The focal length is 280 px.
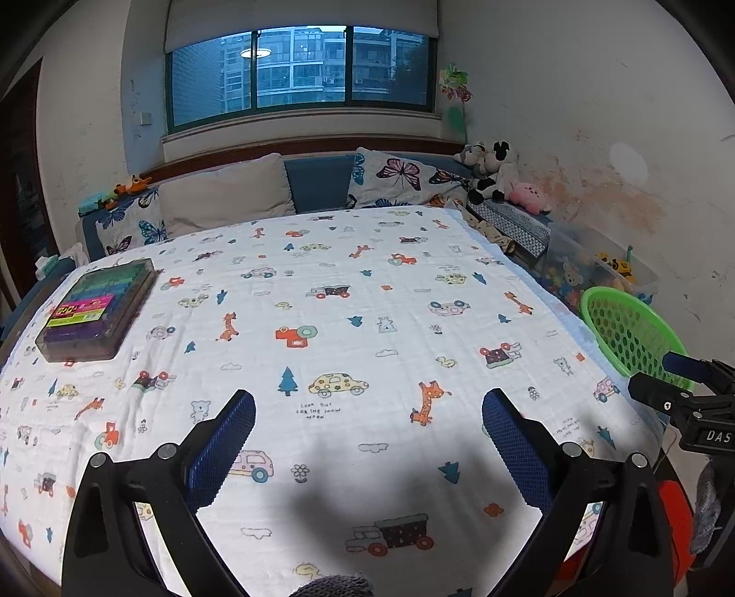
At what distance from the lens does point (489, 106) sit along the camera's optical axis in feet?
4.048

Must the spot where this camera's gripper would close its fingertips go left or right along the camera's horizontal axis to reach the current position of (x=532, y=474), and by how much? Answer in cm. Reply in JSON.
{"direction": "right", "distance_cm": 5.0}

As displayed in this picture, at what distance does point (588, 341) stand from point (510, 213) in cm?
105.3

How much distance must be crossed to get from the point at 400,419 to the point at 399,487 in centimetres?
5.9

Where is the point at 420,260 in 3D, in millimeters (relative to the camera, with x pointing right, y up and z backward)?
(85, 82, -437)

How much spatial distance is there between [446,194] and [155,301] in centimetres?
126.8

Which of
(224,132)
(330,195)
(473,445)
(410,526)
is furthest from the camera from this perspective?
(224,132)

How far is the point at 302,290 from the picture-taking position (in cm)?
36.5

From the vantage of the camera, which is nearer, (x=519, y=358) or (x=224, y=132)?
(x=519, y=358)

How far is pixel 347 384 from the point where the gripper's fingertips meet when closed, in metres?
0.122

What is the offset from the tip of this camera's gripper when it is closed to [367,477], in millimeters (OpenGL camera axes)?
(1, -84, -49)

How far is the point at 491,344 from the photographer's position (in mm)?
290

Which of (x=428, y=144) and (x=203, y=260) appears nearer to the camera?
(x=203, y=260)

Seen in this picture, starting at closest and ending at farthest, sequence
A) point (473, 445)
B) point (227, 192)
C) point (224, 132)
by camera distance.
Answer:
point (473, 445), point (227, 192), point (224, 132)

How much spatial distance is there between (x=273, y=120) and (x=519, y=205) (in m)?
1.615

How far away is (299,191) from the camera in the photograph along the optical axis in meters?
1.209

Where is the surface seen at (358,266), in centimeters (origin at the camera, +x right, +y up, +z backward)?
(-1.2, 6.9, -41.5)

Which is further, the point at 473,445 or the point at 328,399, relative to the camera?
the point at 328,399

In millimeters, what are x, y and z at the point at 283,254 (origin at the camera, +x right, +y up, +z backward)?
(-136, 96, -446)

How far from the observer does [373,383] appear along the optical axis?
250 millimetres

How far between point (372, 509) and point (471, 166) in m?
1.594

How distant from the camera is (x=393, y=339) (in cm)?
29.4

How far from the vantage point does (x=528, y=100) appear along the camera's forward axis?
37.62 inches

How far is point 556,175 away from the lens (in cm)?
98.4

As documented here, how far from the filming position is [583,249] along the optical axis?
2.269 feet

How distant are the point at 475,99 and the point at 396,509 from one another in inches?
78.45

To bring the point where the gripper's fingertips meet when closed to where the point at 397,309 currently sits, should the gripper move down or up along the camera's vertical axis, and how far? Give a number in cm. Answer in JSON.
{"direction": "up", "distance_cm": 3.9}
